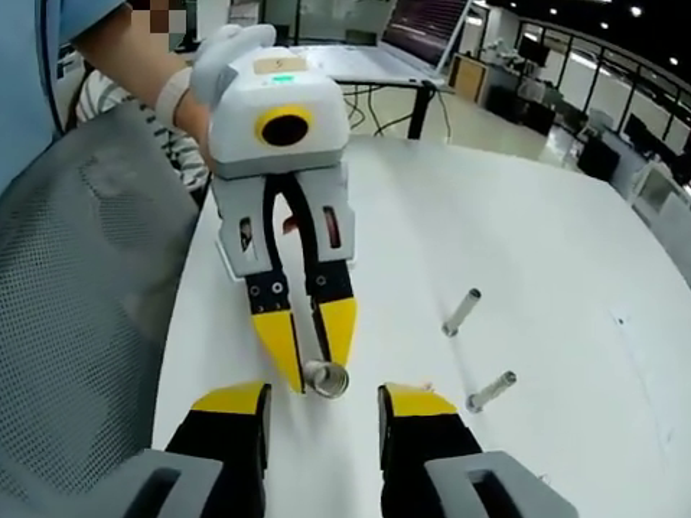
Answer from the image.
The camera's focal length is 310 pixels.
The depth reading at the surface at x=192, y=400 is 19.9 centimetres.
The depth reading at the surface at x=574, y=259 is 40.4 centimetres.
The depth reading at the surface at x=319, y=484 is 17.3 centimetres.
